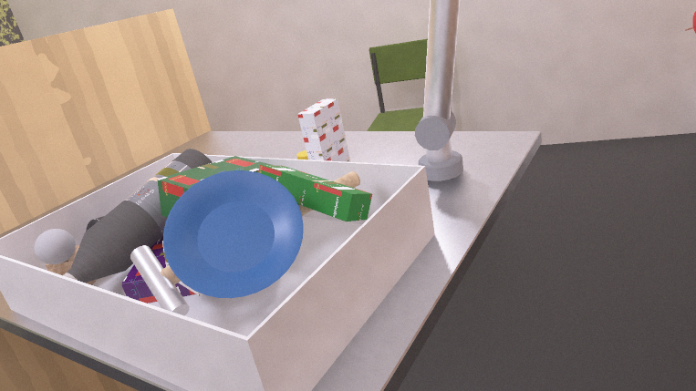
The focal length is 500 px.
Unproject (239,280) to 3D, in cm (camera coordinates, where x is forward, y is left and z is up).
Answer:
(62.6, 13.6, -10.6)

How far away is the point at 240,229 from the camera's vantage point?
2.177 ft

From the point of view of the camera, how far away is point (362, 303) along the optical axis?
632mm

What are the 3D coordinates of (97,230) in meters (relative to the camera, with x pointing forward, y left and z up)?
(0.782, 0.393, -0.054)

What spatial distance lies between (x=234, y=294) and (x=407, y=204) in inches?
10.59

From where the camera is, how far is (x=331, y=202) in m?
0.685

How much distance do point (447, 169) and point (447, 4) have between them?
0.992 ft

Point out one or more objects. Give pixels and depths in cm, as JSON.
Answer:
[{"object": "box", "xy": [324, 131], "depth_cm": 97.1}, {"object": "bottle", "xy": [128, 226], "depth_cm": 79.8}, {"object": "plate", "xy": [233, 234], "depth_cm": 66.0}]

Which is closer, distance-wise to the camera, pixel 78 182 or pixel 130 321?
pixel 130 321

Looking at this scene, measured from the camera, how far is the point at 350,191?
0.682 metres

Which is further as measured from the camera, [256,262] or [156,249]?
[156,249]

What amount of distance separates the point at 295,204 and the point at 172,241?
0.162 m

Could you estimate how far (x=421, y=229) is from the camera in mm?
761

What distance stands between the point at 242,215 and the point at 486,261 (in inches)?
68.91

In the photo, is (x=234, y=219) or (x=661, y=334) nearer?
(x=234, y=219)

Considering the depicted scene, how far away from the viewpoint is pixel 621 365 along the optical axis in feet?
5.208

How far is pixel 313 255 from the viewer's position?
0.810m

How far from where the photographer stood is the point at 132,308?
572mm
